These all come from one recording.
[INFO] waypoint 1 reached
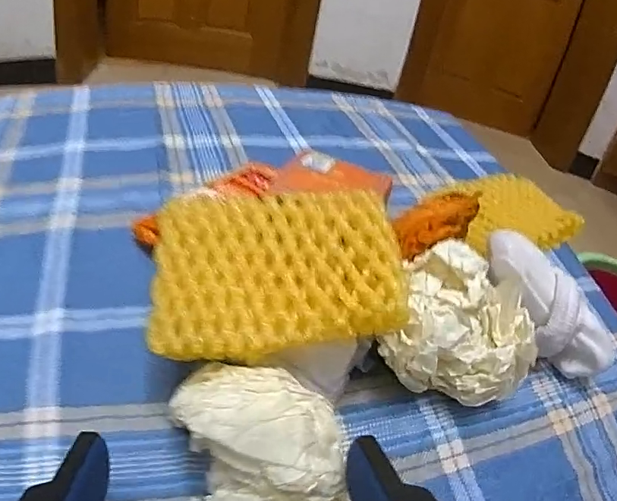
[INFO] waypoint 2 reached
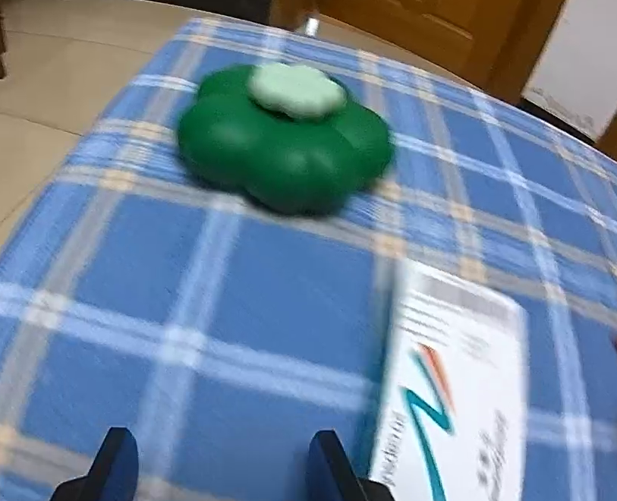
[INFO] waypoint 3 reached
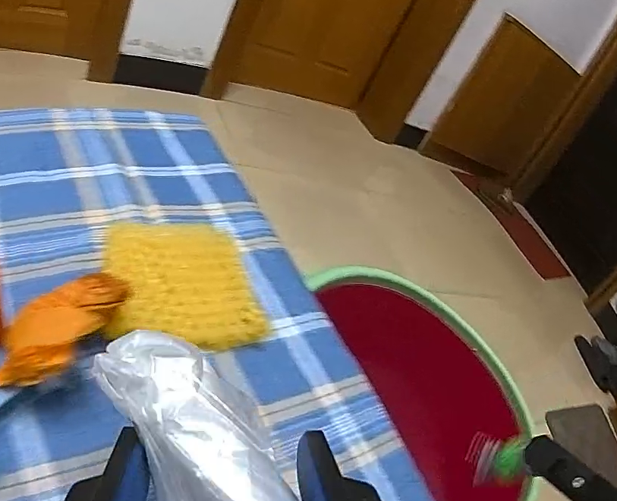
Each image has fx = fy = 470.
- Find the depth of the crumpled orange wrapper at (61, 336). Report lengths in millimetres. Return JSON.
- {"result_mm": 148}
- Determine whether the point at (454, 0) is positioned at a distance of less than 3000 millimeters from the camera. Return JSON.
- {"result": true}
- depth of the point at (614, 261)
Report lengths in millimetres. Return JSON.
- {"result_mm": 2149}
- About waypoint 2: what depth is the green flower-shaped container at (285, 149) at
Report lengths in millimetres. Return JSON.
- {"result_mm": 174}
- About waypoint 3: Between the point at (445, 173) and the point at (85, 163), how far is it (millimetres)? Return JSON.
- {"result_mm": 2270}
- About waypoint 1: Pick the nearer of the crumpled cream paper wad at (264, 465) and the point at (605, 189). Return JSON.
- {"result": "crumpled cream paper wad at (264, 465)"}
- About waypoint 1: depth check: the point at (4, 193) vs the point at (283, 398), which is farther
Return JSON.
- {"result": "point at (4, 193)"}
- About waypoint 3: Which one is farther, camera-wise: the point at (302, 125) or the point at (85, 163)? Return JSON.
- {"result": "point at (302, 125)"}
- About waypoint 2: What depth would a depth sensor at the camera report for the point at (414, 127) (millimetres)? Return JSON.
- {"result_mm": 262}
